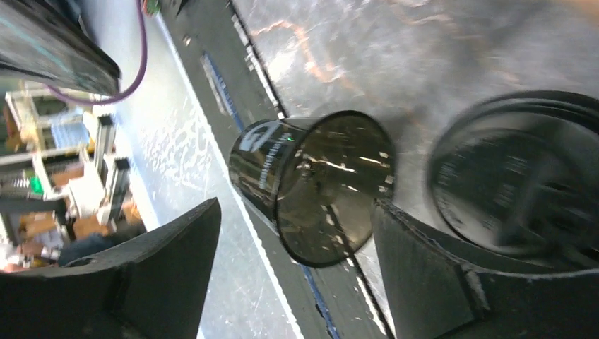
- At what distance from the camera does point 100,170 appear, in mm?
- roughly 807 mm
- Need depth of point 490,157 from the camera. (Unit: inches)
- roughly 5.4 in
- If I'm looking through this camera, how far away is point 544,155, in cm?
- roughly 12.3 cm
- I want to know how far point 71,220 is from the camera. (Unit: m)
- roughly 0.829 m
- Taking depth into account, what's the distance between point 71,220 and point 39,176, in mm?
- roughly 2733 mm
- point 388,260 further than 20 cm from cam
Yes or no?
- no
